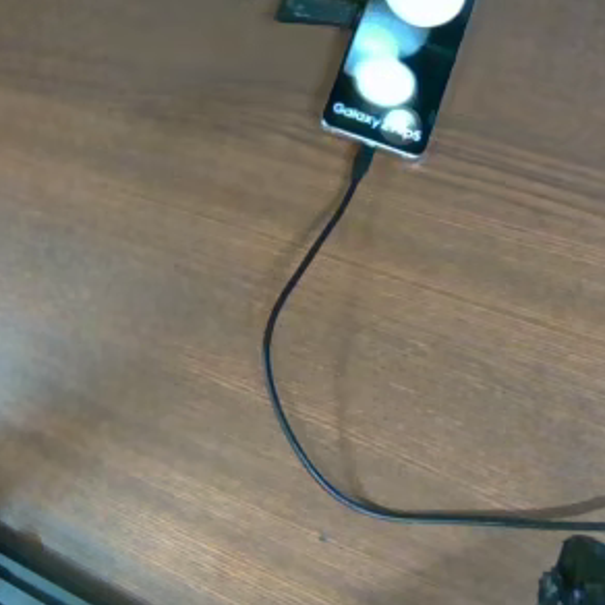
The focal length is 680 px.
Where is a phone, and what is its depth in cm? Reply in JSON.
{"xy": [398, 61], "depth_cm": 46.0}
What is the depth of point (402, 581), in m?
0.377
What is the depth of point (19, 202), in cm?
52.3
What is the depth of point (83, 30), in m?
0.553
